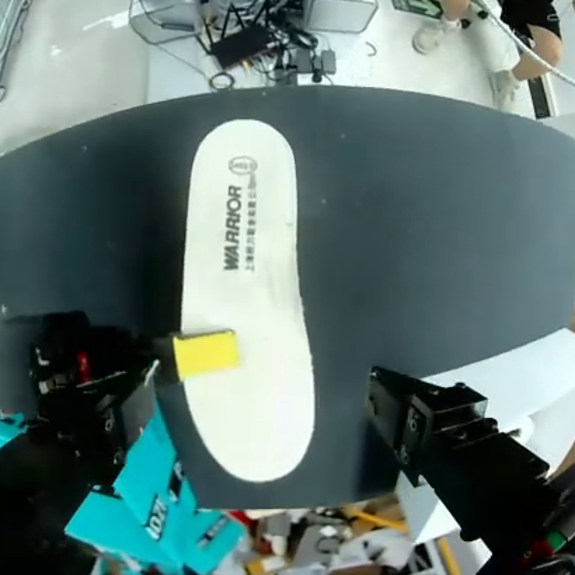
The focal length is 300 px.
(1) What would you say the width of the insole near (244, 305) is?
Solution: Roughly 0.074 m
